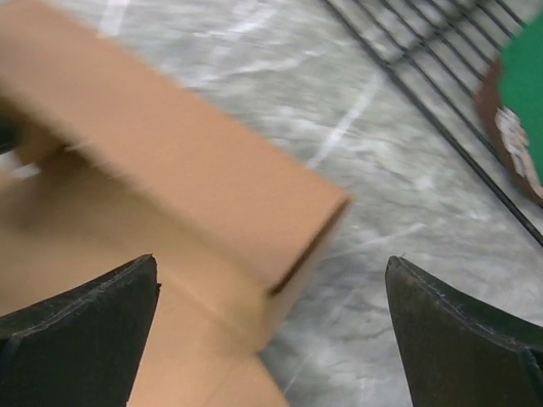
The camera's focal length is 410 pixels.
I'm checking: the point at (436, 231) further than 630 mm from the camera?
Nope.
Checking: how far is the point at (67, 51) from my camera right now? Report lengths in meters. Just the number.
0.181
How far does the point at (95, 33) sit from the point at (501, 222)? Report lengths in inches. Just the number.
10.4
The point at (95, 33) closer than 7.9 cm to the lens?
Nope.
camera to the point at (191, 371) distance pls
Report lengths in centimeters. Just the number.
23.6
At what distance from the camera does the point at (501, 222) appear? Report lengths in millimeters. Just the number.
268
